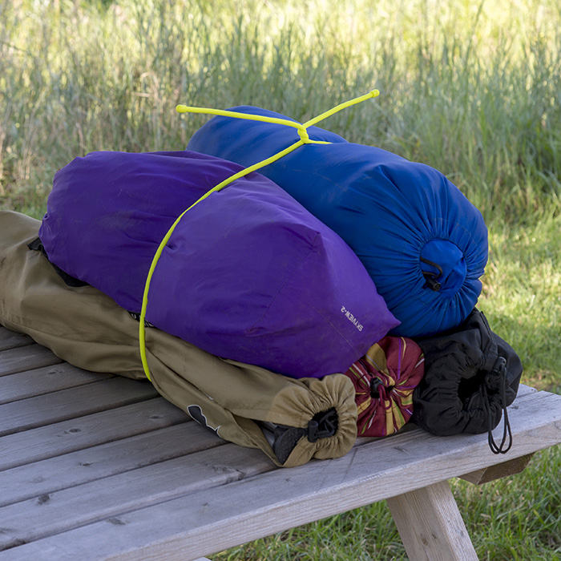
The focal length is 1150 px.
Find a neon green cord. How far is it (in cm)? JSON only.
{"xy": [232, 179], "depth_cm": 140.5}
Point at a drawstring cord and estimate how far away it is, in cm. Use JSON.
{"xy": [504, 412], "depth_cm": 133.9}
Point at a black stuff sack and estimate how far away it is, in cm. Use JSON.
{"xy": [467, 382], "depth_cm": 136.9}
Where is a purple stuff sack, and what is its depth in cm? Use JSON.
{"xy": [215, 260], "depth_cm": 126.4}
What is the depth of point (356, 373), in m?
1.326
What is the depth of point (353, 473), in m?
1.264
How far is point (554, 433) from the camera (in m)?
1.407
